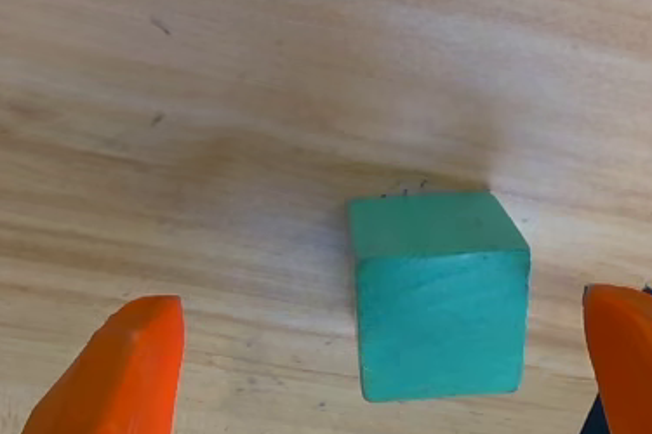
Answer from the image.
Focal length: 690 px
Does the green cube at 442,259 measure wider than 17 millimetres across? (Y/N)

Y

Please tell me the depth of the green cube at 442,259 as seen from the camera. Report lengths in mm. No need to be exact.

Approx. 156 millimetres

